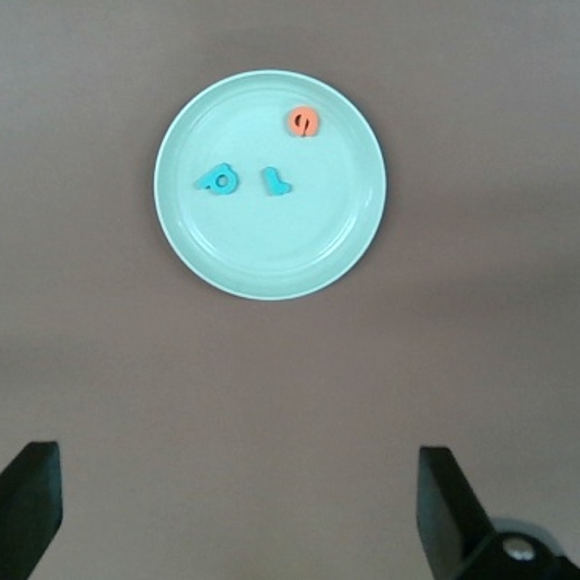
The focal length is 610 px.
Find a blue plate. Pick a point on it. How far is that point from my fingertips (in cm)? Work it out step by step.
Where the fingertips would meet: at (245, 459), depth ~ 16.4 cm
Blue plate: at (275, 223), depth ~ 55.0 cm
Ahead = object depth - fingertip depth = 55.0 - 16.4 = 38.6 cm
Right of the fingertips ~ 0.2 cm
Down from the fingertips ~ -7.3 cm
Distance = sqrt(ahead**2 + right**2 + down**2) = sqrt(38.6**2 + 0.2**2 + (-7.3)**2) = 39.3 cm
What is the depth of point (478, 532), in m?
0.113
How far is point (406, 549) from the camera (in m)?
0.633
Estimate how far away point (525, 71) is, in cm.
52.6
